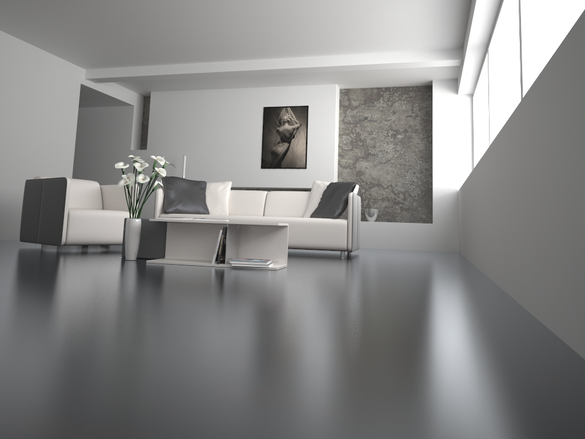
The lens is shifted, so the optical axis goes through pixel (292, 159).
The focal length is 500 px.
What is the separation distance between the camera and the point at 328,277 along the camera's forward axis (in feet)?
9.96

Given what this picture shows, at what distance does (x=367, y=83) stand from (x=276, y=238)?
4.60 m

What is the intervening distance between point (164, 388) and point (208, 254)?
2.91 metres

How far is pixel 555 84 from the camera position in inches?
61.3

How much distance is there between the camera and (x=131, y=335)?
53.4 inches

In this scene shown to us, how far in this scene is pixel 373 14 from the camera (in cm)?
522

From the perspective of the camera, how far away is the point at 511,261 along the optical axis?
2.42m

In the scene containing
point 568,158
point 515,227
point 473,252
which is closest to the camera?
point 568,158

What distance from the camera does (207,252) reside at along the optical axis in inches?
150

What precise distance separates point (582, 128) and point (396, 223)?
6187 millimetres

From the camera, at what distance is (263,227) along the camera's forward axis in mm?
3741

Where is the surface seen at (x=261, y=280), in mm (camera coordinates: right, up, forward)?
(-171, -665, 2762)

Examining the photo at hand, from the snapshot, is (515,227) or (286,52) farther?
(286,52)

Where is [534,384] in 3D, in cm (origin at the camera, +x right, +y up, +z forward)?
(50, -47, 104)

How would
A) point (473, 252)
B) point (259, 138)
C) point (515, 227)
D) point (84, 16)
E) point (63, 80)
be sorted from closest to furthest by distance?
point (515, 227)
point (473, 252)
point (84, 16)
point (63, 80)
point (259, 138)

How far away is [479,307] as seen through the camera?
2.07 m

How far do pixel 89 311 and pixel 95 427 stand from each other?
3.32 ft

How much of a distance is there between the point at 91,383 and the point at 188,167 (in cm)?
752

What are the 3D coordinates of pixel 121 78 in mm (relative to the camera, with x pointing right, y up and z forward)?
(-2521, 1194, 7411)

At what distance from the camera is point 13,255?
388 centimetres

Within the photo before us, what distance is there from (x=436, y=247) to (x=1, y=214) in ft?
18.6

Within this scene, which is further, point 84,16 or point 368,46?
point 368,46

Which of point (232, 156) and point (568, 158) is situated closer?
point (568, 158)
